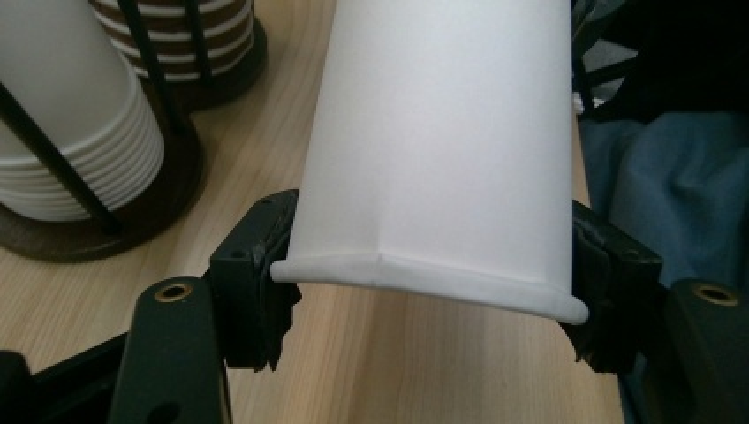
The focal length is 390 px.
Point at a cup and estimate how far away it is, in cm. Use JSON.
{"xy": [440, 151], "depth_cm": 6.8}
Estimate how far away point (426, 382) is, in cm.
18.1
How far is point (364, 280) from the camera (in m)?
0.063
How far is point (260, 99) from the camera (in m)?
0.248
